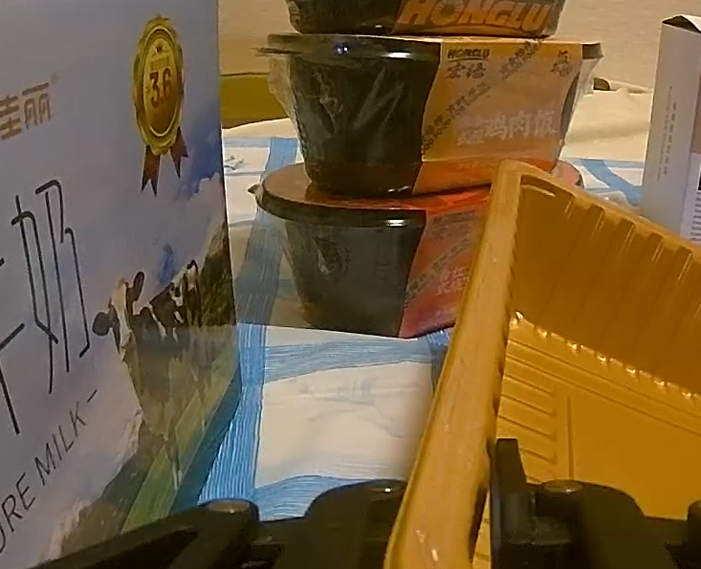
**Depth of the spot at pixel (531, 235) from the viewer (centimetres)?**
30.6 centimeters

**Answer this for the image: the spot at pixel (646, 240) closer to the camera than the spot at pixel (530, 508)?**
no

**the camera and the spot at pixel (280, 262) less than 120 centimeters apart?**
yes

**If you stretched a string from the spot at pixel (280, 262) straight to the spot at pixel (531, 235), how long would it be (centimetres)?**
22.3 centimeters

**What distance separates the spot at pixel (191, 503) from the camera (centimetres)?**
27.7 centimeters

**How much distance separates the camera from the spot at pixel (36, 243) (centimetres)?**
16.2 centimeters

